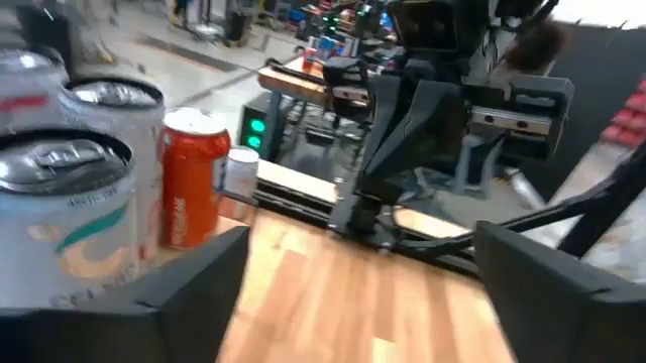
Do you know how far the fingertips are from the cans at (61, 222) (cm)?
About 12.4 cm straight-line.
